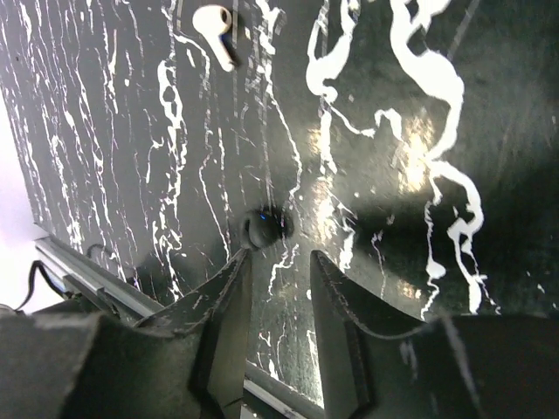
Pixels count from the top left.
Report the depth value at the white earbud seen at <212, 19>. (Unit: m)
0.169 meters.

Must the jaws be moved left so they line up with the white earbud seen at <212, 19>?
Yep.

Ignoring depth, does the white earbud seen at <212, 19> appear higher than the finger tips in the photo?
Yep.

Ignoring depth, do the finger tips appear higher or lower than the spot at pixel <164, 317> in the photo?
Higher.

